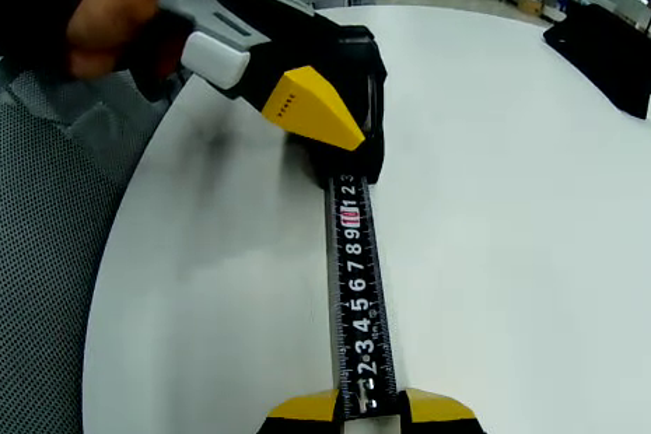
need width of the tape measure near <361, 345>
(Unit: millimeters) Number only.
23
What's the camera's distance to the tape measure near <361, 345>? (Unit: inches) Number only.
4.9
